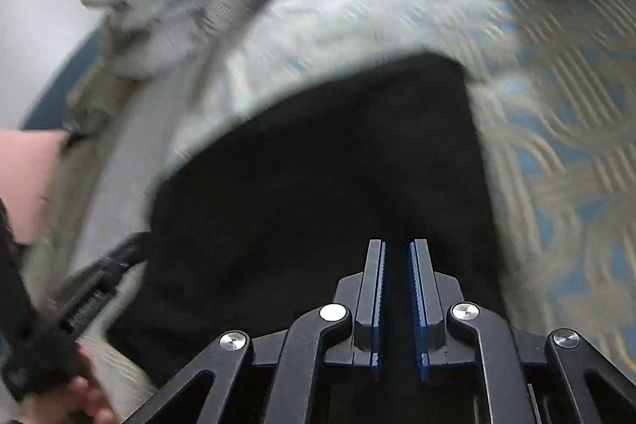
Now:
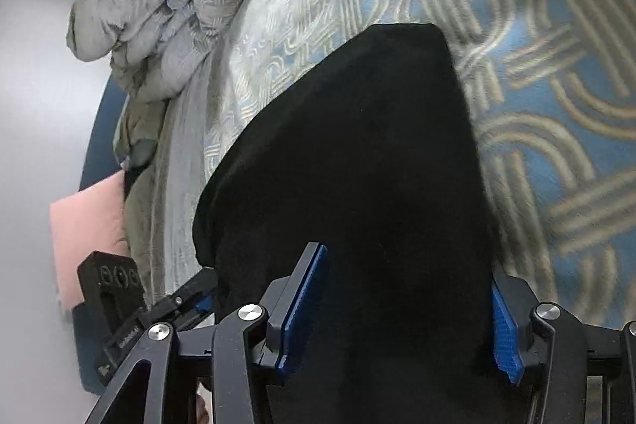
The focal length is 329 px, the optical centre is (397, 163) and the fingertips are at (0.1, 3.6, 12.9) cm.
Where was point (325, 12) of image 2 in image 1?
[355, 44]
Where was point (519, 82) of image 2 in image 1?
[516, 112]
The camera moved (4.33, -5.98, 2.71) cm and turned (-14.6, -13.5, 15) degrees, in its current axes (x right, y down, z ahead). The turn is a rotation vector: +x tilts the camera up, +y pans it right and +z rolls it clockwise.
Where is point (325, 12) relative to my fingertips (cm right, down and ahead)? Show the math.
In image 1: (355, 44)
Lens distortion: too large to triangulate
Estimated depth ≈ 23.9 cm
Right of the camera ≈ -5.8 cm
Down from the camera ≈ -12.1 cm
From the fingertips = (right, down, depth) − fingertips = (-5.8, -12.1, 23.9) − (0.1, 3.6, 12.9) = (-5.9, -15.7, 11.0) cm
Would the fingertips close on that exact spot? no
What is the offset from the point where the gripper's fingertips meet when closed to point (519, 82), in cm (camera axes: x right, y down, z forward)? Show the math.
In image 1: (516, 112)
Lens distortion: small
Corrected for the turn = (516, 112) rotated by (14.6, 13.5, -15) degrees = (596, -41)
Disparity in y = -41 − 82 = -123 px
Pixels from centre = -41 − 163 = -204 px
Depth = (focal length × move down − pixels from centre × move ahead) / disparity = (329 × (-5.98) − (-204) × 2.71) / (-123) = (-1967.42 − (-552.84)) / (-123) = -1414.58 / (-123) = 11.5 cm
Right of the camera ≈ 4.6 cm
Down from the camera ≈ -3.0 cm
From the fingertips = (right, down, depth) − fingertips = (4.6, -3.0, 11.5) − (0.1, 3.6, 12.9) = (4.5, -6.6, -1.4) cm
Would the fingertips close on that exact spot? no
